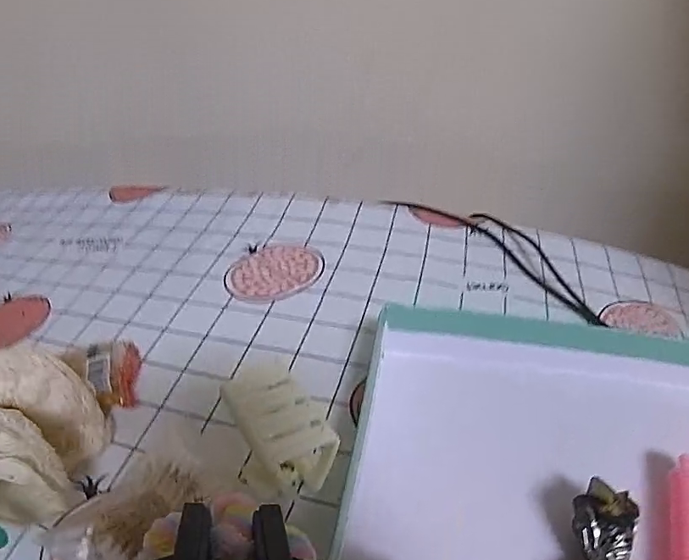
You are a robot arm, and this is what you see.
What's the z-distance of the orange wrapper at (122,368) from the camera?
In this image, the depth of the orange wrapper at (122,368) is roughly 258 millimeters.
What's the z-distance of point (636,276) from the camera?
In this image, the depth of point (636,276) is roughly 358 millimeters.
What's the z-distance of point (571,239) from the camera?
In this image, the depth of point (571,239) is roughly 393 millimeters.
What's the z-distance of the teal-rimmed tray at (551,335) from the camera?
In this image, the depth of the teal-rimmed tray at (551,335) is roughly 266 millimeters.
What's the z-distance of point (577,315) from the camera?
In this image, the depth of point (577,315) is roughly 321 millimeters.
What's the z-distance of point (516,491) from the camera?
In this image, the depth of point (516,491) is roughly 213 millimeters.
